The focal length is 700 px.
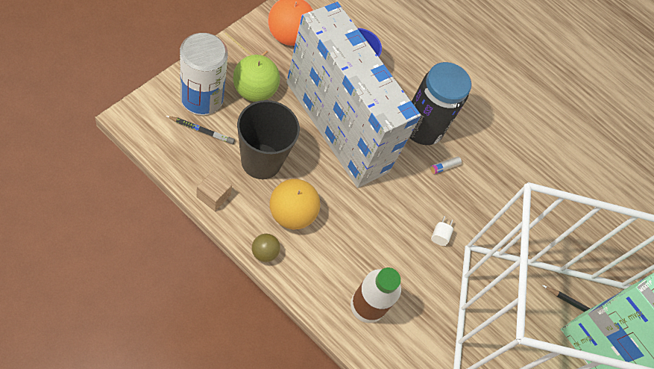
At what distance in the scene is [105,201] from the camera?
5.535 ft

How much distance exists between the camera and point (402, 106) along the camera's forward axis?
932 millimetres

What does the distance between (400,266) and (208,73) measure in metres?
0.39

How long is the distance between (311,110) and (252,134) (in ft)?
0.36

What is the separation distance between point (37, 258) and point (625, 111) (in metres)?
1.28

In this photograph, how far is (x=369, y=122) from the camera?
3.067ft

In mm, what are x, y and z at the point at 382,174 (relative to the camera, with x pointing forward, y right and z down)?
(1064, 84, -15)

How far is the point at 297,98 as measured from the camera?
1106 millimetres

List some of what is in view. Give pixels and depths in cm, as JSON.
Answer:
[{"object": "pencil", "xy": [203, 129], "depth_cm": 104.1}, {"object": "jar", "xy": [439, 101], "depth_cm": 100.7}, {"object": "ball", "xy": [265, 247], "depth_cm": 94.3}, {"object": "box", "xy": [350, 94], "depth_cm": 94.8}]

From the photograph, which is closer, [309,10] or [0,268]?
[309,10]

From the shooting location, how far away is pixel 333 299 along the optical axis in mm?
968

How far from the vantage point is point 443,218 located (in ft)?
3.41

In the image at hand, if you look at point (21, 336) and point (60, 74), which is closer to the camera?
point (21, 336)

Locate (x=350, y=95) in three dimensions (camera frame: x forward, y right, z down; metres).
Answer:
(0.949, 0.032, -0.122)

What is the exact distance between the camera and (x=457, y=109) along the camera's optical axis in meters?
1.02

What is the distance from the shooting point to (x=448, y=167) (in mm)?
1089

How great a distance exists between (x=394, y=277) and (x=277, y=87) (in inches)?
14.43

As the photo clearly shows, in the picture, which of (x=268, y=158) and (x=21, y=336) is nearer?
(x=268, y=158)
